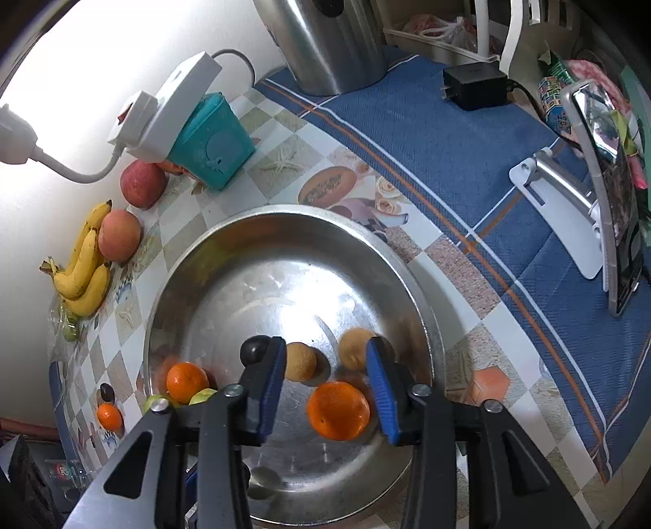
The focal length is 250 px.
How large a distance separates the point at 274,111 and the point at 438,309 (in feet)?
0.972

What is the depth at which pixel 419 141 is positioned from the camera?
18.7cm

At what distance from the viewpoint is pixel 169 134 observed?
154 mm

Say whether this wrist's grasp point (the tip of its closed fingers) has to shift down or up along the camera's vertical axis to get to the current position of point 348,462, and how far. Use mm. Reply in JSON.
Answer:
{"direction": "down", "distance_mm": 86}

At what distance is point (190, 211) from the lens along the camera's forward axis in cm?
25.3

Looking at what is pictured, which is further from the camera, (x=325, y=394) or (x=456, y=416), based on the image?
(x=325, y=394)

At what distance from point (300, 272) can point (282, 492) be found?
17.1 cm

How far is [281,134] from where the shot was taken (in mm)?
243

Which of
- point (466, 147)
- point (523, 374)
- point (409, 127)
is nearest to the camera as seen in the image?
point (523, 374)

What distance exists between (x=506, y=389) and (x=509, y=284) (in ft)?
0.231

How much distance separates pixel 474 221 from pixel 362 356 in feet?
0.407

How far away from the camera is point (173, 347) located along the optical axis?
7.55 inches

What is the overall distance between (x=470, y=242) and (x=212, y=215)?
0.782 ft

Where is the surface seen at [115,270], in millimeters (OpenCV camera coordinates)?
(-330, -15, 293)

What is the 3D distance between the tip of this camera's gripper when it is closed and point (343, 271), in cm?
5.9

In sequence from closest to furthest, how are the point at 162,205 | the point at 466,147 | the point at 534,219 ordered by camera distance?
the point at 534,219, the point at 466,147, the point at 162,205

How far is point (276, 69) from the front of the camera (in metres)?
0.310

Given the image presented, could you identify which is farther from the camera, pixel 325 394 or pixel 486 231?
pixel 486 231

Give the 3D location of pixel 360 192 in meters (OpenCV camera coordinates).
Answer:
(0.029, -0.069, 0.188)

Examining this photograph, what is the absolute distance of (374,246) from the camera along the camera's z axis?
0.454 feet

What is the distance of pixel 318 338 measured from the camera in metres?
0.168

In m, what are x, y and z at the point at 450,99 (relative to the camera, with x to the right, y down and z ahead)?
(0.136, -0.195, 0.191)

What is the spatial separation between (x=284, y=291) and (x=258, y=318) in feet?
0.097

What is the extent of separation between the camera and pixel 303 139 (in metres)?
0.228

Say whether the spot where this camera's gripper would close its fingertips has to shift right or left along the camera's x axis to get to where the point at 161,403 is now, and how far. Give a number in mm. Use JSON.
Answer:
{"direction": "left", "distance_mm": 54}

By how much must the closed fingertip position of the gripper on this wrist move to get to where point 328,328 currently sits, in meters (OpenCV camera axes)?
(0.002, -0.003, 0.038)

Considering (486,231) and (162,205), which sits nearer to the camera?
(486,231)
